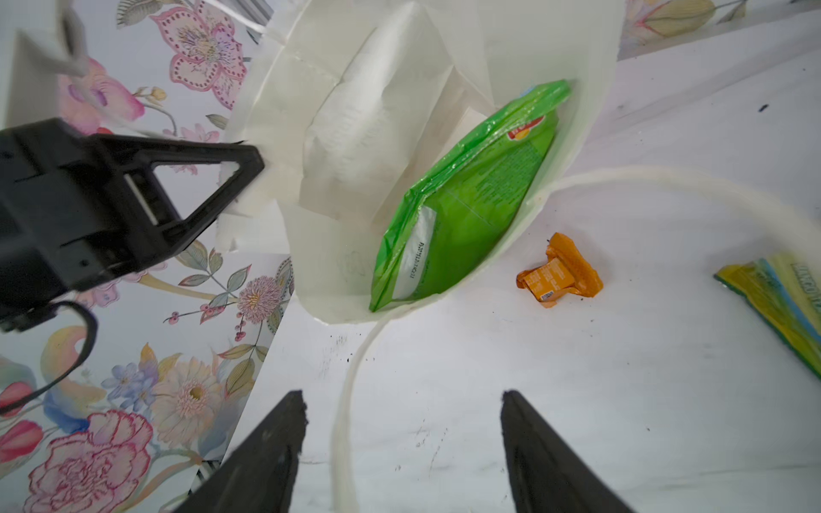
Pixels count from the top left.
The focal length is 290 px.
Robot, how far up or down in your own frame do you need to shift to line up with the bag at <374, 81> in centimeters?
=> 9.5 centimeters up
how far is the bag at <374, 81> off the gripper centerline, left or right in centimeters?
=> 2.2 centimeters to the left
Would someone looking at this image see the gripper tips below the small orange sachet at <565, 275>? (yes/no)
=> Yes
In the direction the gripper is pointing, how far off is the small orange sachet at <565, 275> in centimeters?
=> 19.1 centimeters
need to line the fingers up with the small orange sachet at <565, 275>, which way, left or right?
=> Right
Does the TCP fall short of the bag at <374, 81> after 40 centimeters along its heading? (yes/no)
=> No
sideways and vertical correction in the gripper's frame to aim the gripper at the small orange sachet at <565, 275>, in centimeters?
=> 16.8 centimeters to the right, 6.9 centimeters down
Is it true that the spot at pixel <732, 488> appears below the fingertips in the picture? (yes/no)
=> Yes
